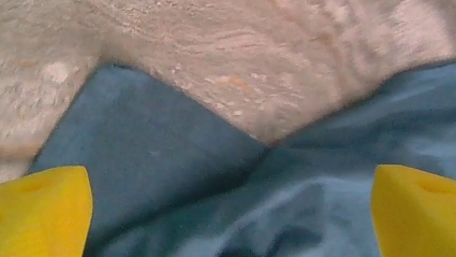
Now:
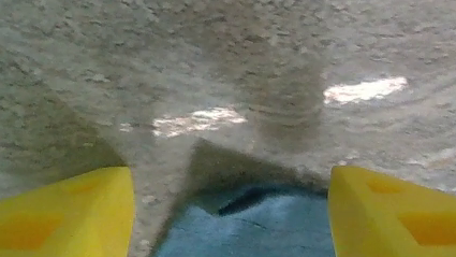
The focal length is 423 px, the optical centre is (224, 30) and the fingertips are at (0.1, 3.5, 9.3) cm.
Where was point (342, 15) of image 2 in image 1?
out of view
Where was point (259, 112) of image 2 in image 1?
[136, 30]
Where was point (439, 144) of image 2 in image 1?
[220, 71]
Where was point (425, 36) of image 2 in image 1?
[211, 9]
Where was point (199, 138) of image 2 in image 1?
[106, 37]
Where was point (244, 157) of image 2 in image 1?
[126, 54]
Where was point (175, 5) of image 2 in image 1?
out of view
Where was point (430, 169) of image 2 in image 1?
[216, 86]
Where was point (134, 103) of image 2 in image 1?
[82, 11]
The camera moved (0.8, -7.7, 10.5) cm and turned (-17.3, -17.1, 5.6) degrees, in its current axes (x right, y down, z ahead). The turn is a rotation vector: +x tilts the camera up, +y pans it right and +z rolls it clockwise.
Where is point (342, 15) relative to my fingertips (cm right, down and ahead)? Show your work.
Same point in image 1: out of view, so can't triangulate
Estimated depth ≈ 8.4 cm
Right of the camera = (x − centre x) × depth / focal length = (342 − 224) × 8.4 / 423 = 2.3 cm
Down from the camera = (y − centre y) × depth / focal length = (15 − 30) × 8.4 / 423 = -0.3 cm
From the fingertips = (right, down, depth) − fingertips = (2.3, -0.3, 8.4) − (0.1, 3.5, 9.3) = (2.2, -3.8, -0.9) cm
Between the fingers? no
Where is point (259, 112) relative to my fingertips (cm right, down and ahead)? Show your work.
Same point in image 1: (136, 30)
Lens distortion: small
With the camera's turn undone = (136, 30) rotated by (17.3, 17.1, -5.6) degrees = (257, -99)
Parallax in y = -99 − 112 = -211 px
Pixels from centre = -99 − 30 = -129 px
Depth = (focal length × move down − pixels from centre × move ahead) / parallax = (423 × (-7.7) − (-129) × 10.5) / (-211) = (-3257.1 − (-1354.5)) / (-211) = -1902.6 / (-211) = 9.0 cm
Right of the camera = (x − centre x) × depth / focal length = (259 − 224) × 9.0 / 423 = 0.7 cm
Down from the camera = (y − centre y) × depth / focal length = (112 − 30) × 9.0 / 423 = 1.7 cm
From the fingertips = (right, down, depth) − fingertips = (0.7, 1.7, 9.0) − (0.1, 3.5, 9.3) = (0.6, -1.8, -0.3) cm
Between the fingers? maybe
